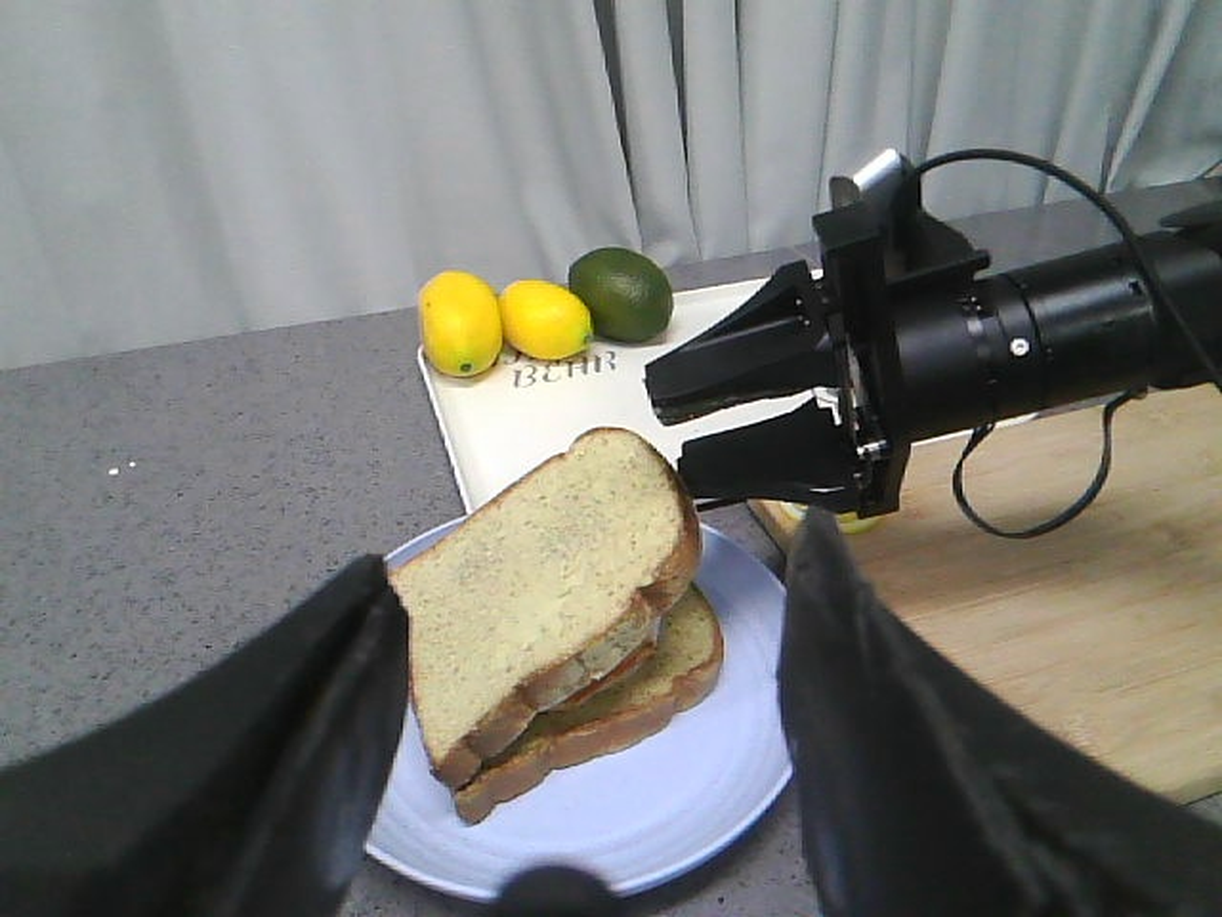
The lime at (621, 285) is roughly 0.061m across.
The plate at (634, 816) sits 0.377m from the camera.
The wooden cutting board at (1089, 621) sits 0.436m from the camera.
